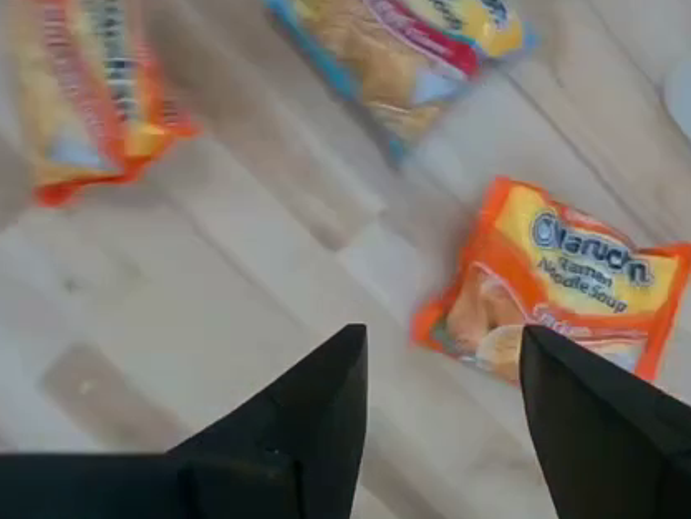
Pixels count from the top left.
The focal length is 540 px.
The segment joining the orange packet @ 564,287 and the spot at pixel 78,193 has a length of 28.7 centimeters.
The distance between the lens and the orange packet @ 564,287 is 29.5 centimeters.
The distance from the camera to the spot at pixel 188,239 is 32.9 centimeters.
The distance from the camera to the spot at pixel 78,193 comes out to 32.8 centimeters.
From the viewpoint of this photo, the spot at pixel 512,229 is 29.6 centimeters away.
